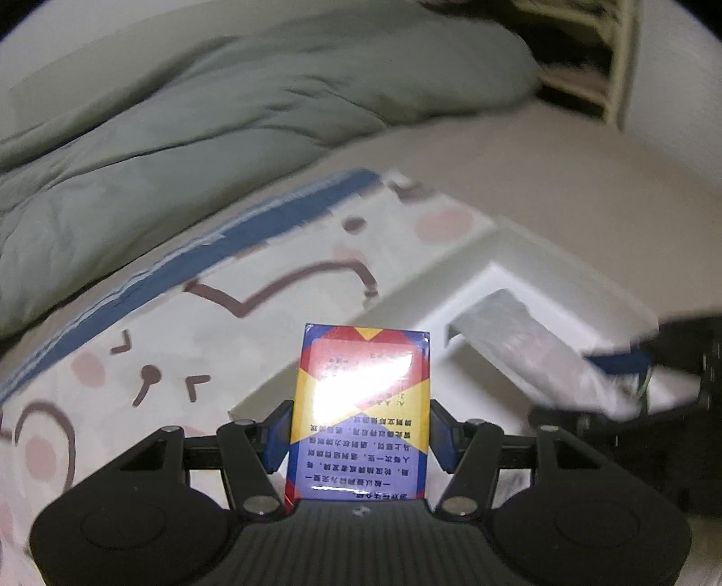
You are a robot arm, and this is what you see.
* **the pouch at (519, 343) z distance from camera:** 17.9 cm
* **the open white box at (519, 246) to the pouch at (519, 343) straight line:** 13.7 cm
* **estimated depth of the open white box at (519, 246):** 27.4 cm
